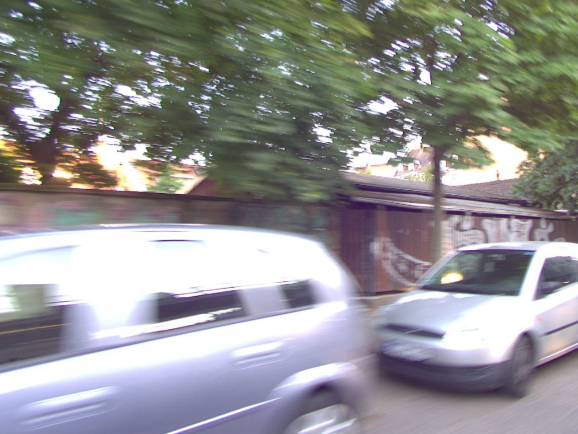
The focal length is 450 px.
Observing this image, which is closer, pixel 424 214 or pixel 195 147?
pixel 195 147

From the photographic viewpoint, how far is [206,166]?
5495mm

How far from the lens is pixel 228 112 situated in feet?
16.7

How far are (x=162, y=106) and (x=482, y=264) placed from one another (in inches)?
164

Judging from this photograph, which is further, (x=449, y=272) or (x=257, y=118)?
(x=449, y=272)

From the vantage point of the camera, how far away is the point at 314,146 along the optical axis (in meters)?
6.14

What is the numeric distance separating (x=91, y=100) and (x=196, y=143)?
1.22 metres

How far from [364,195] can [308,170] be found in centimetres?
321

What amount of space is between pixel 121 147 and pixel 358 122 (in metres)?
9.32

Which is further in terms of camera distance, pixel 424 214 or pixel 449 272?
pixel 424 214

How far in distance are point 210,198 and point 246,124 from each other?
2.75m

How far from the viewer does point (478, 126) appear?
29.9 ft

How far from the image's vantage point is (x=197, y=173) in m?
5.62

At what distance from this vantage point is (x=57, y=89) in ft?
17.0

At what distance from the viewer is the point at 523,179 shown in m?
15.4

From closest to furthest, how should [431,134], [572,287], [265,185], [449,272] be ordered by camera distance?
[572,287] < [449,272] < [265,185] < [431,134]

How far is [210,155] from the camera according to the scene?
221 inches

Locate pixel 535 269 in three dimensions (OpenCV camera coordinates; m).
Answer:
(2.66, 0.54, 4.61)

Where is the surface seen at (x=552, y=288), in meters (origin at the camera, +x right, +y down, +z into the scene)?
(2.80, 0.73, 4.51)

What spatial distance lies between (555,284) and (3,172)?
867cm

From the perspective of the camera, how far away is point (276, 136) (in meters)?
5.84

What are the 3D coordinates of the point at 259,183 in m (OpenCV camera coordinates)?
(-0.37, -0.42, 5.84)

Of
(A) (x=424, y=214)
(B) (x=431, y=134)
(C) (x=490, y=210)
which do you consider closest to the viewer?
(B) (x=431, y=134)
